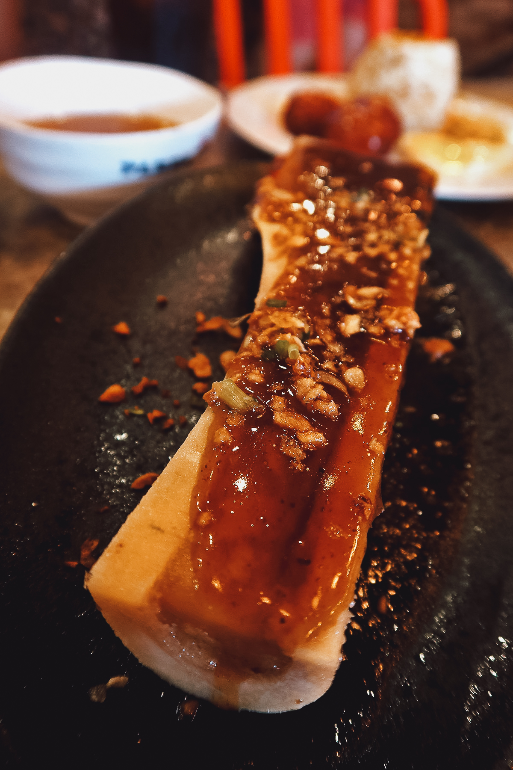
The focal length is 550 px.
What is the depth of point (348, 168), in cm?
26.7
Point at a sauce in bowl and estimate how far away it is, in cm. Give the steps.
Position in the image: (103, 123)
Opposite edges: (26, 123), (177, 123)
Size in pixels = 177 − 26 = 151 px
True size ≈ 8.3 cm
Depth = focal length × true size / size in pixels = 550 × 8.3 / 151 = 30.2 cm
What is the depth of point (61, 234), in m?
0.295
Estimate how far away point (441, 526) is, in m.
0.187
